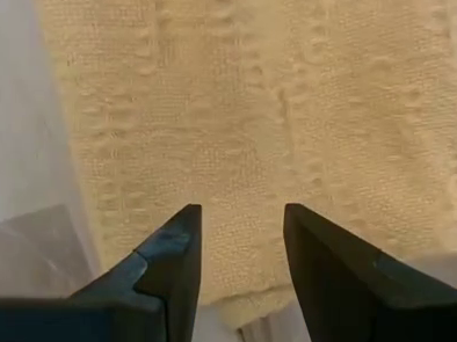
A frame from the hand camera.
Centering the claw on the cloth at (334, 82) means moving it 3.5 cm right and 3.5 cm up.
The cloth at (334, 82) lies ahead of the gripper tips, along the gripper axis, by 4.5 cm.
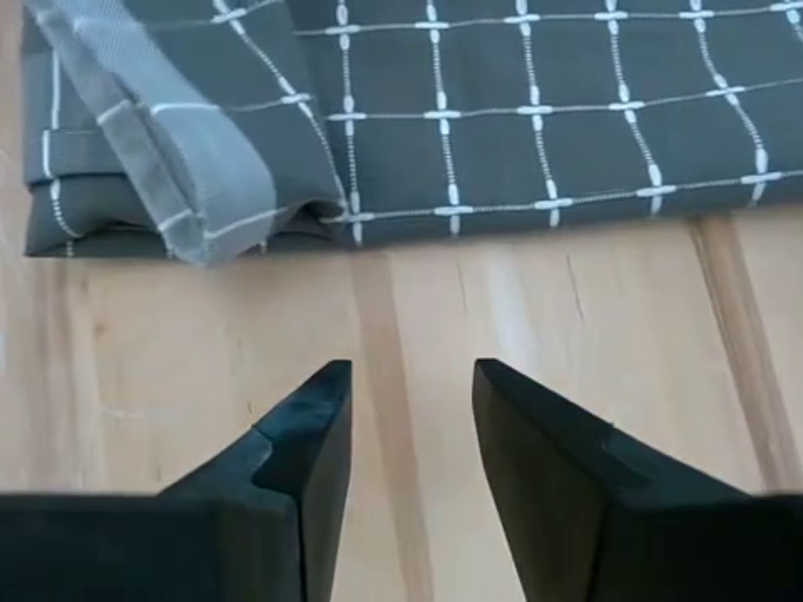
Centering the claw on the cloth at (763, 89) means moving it 12.0 cm right and 6.0 cm up.
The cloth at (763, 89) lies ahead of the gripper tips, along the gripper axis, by 9.3 cm.
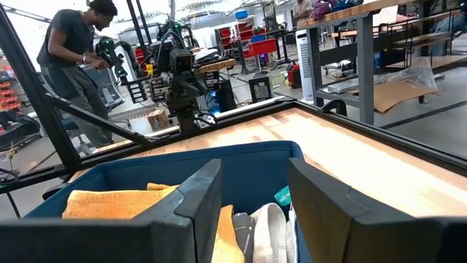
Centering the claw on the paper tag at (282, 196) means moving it 4.5 cm right and 10.5 cm down.
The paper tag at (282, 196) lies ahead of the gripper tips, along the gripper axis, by 12.9 cm.
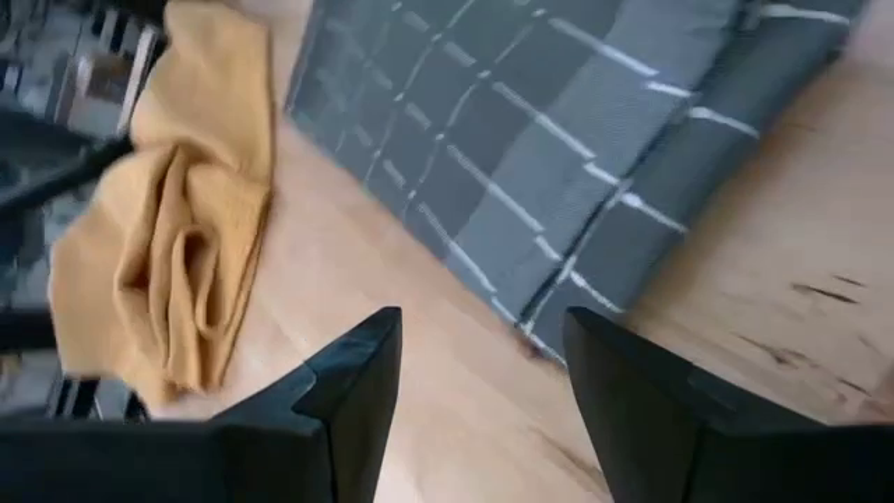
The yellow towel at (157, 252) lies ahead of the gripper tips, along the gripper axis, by 21.8 cm.
